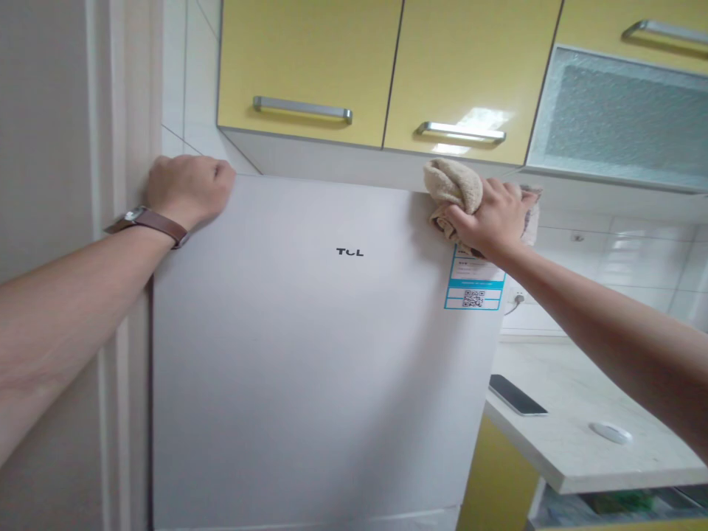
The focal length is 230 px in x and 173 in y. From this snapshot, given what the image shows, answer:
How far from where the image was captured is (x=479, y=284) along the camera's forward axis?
0.362 metres

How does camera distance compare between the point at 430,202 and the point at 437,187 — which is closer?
the point at 437,187

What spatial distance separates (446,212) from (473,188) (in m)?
0.046

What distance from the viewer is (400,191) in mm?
325

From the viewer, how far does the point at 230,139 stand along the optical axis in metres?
0.508

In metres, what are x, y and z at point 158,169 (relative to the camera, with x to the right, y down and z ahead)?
(-0.228, -0.148, 0.275)

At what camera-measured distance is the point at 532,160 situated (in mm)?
553

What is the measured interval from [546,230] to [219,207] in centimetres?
125.9

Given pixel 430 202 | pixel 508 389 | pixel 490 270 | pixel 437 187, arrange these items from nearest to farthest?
pixel 437 187 → pixel 430 202 → pixel 490 270 → pixel 508 389

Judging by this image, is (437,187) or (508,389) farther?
(508,389)

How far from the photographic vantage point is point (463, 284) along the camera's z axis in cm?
35.8

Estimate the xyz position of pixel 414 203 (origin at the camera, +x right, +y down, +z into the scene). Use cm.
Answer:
(8.8, -11.7, 32.7)

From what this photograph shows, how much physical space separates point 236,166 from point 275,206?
342 millimetres

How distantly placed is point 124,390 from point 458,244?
55.1cm

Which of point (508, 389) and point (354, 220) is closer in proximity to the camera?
point (354, 220)

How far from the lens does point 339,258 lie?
0.329 meters

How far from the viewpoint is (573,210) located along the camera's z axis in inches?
38.72

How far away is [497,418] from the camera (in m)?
0.528

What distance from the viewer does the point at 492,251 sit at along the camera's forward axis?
291mm

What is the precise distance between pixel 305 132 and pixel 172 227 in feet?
1.381

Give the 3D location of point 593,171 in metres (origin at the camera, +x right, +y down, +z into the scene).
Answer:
(0.614, -0.318, 0.577)

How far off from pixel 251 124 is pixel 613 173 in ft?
2.948

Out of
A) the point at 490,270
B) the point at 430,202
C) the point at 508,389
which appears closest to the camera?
the point at 430,202
